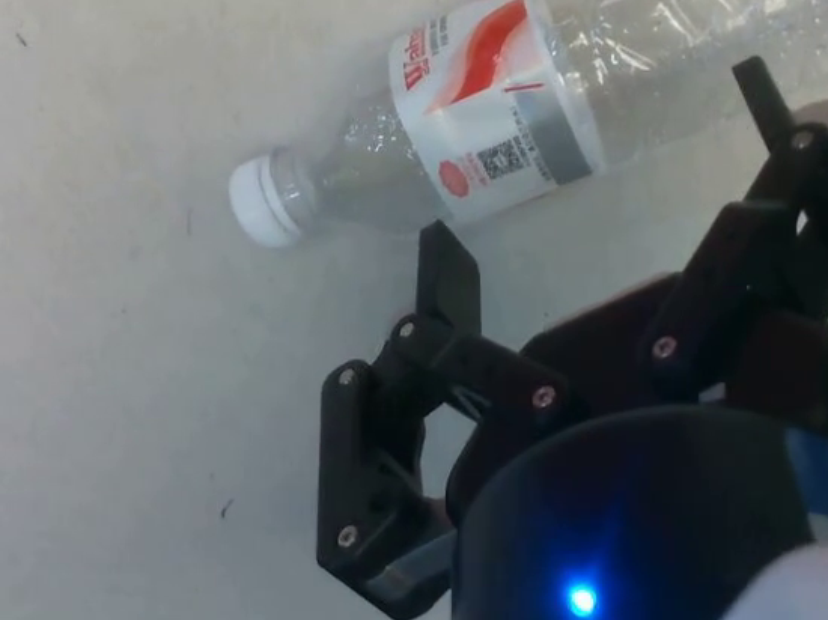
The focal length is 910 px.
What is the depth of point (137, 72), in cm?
32.2
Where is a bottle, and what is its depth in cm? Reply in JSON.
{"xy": [599, 56], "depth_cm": 26.0}
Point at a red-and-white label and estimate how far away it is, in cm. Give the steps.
Position in the image: (484, 116)
Edges: (448, 15), (518, 202)
Span in the image = sqrt((518 - 448)**2 + (202 - 15)**2) = 200 px
Actual span ~ 6.1 cm
Depth = focal length * actual span / span in the image = 910 * 6.1 / 200 = 27.8 cm
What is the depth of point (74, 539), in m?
0.48
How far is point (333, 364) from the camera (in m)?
0.41
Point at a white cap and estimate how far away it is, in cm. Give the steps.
Position in the image: (265, 221)
Edges: (243, 165), (278, 247)
Span in the image = sqrt((278 - 243)**2 + (247 - 165)**2) = 89 px
Actual span ~ 3.0 cm
Depth = focal length * actual span / span in the image = 910 * 3.0 / 89 = 30.7 cm
